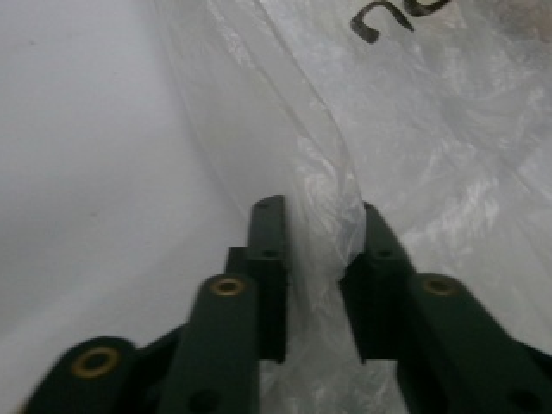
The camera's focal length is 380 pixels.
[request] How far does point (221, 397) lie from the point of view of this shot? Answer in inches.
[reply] 1.9 inches
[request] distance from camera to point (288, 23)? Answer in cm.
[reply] 16.8 centimeters
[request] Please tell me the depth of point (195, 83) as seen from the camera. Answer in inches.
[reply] 5.4 inches
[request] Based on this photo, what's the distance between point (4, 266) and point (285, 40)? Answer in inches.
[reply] 5.3 inches
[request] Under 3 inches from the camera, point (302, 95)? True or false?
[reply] false
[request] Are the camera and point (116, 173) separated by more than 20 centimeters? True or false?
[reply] false
